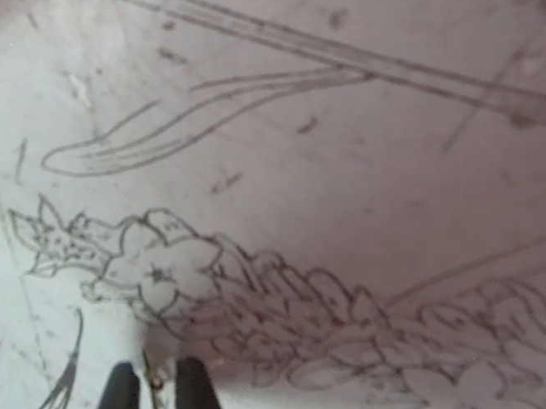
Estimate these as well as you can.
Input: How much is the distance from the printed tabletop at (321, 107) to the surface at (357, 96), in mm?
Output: about 4 mm
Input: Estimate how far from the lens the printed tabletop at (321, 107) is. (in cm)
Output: about 7.1 cm
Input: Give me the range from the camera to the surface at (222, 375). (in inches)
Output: about 4.2 in
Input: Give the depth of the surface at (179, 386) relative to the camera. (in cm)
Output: about 9.5 cm
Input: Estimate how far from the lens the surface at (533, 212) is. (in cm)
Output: about 7.9 cm
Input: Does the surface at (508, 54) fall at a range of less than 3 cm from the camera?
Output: nope
